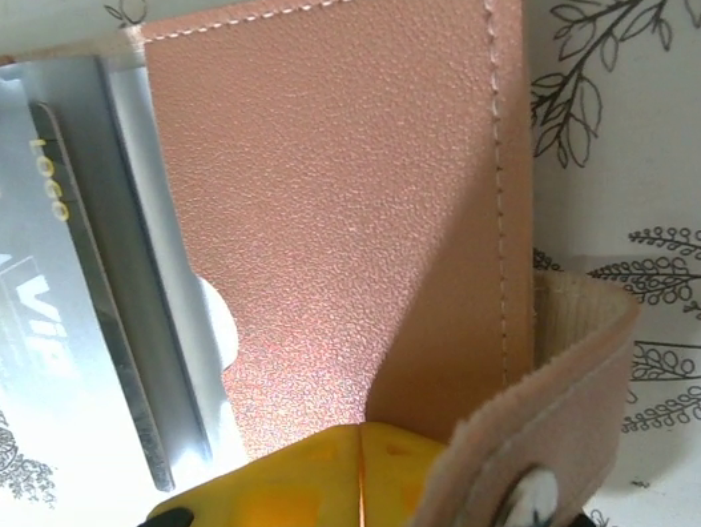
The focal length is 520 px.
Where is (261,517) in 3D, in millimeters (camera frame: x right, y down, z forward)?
(-12, 34, 69)

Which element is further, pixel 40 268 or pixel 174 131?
pixel 40 268

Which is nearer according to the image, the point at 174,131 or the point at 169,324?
the point at 174,131

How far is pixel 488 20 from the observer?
61 mm

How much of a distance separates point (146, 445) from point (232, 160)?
70 millimetres

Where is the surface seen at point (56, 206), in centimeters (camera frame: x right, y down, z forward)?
(-5.5, -1.1, 9.6)

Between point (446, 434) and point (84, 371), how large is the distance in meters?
0.080

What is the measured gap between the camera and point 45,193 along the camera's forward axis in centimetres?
9.6

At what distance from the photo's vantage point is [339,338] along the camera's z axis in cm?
8.6

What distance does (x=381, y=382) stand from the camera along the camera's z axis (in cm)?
8.6

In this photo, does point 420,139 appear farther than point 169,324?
No

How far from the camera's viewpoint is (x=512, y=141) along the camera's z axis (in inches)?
2.52

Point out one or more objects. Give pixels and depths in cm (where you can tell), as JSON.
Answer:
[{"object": "snap strap", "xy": [531, 505]}, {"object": "card", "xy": [32, 278], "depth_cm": 10.8}]

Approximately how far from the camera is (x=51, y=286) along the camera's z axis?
4.18 inches

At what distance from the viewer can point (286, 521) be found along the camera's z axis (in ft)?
0.226

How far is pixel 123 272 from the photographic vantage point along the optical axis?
3.92 inches

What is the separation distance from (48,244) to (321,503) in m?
0.073
